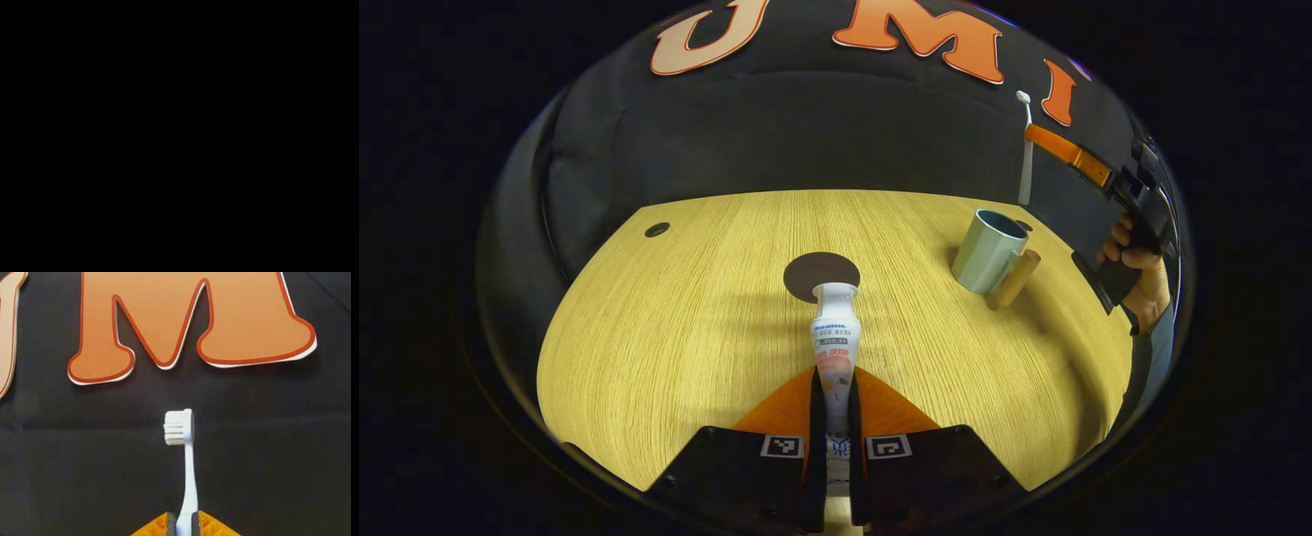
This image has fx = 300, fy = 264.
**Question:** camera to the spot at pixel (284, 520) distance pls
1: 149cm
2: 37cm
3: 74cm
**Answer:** 2

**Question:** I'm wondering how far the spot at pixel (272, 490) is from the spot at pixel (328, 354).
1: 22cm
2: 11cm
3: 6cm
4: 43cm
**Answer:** 1

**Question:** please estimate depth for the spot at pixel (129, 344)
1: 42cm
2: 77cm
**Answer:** 1

